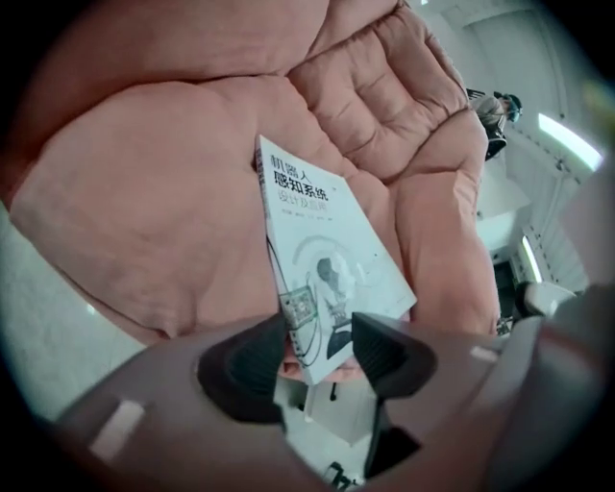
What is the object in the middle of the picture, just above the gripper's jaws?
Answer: It is a book with a mostly white cover and Chinese writing.
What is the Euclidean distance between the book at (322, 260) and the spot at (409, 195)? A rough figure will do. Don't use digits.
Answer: eleven inches
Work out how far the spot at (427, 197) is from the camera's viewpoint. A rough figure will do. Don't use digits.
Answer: ten inches
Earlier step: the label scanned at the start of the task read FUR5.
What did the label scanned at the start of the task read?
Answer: The label read FUR5.
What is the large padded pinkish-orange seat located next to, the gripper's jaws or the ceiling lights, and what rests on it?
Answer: Next to the gripper's jaws, with a book on it
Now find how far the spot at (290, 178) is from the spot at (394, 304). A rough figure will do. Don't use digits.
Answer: eight inches
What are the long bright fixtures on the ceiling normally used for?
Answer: Lighting the room
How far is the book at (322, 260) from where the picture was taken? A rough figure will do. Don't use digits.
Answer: six inches
